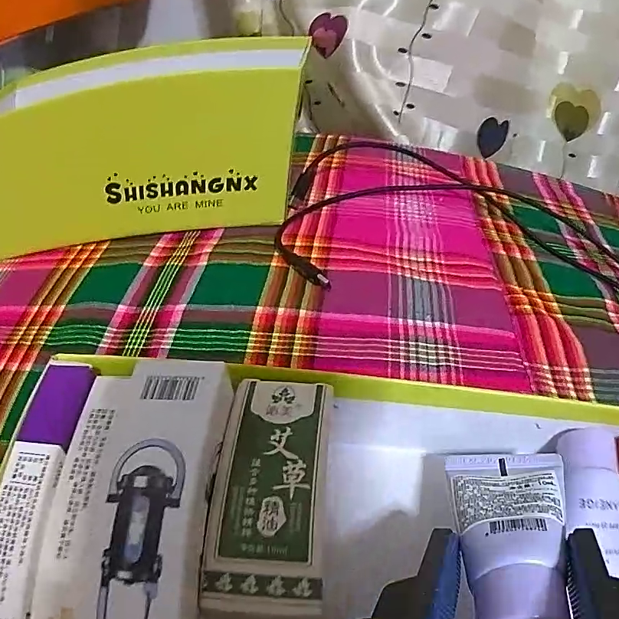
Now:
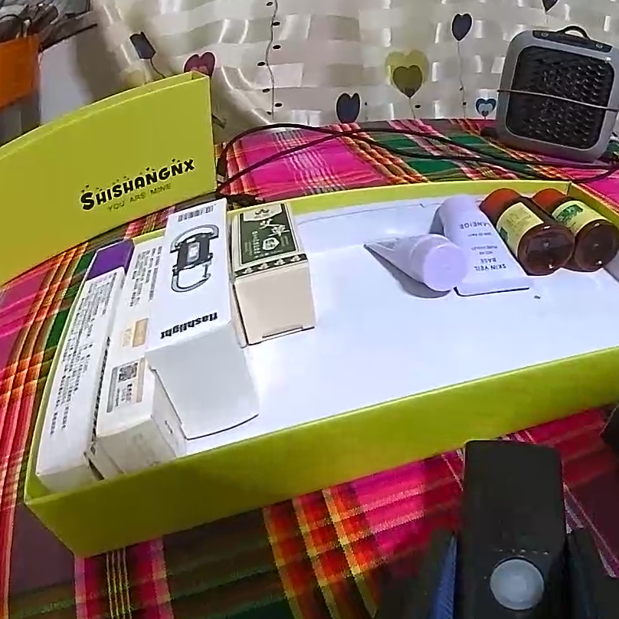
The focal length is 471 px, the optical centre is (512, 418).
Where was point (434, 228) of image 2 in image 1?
[544, 463]
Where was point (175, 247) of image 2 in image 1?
[118, 488]
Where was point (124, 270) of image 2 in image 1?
[61, 456]
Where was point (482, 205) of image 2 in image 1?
[618, 448]
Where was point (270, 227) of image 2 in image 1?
[284, 453]
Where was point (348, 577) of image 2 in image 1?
out of view
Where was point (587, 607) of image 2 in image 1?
on the gripper
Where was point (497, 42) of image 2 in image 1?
out of view
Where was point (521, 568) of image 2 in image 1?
out of view
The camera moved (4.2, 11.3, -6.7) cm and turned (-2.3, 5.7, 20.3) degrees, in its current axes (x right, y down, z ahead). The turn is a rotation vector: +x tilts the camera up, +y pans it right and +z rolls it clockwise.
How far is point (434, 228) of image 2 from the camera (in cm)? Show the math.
Match in image 1: (544, 463)
Lens distortion: too large to triangulate
Estimated depth ≈ 24.9 cm
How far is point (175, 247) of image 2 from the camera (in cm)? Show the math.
Match in image 1: (118, 488)
Lens distortion: too large to triangulate
Estimated depth ≈ 14.1 cm
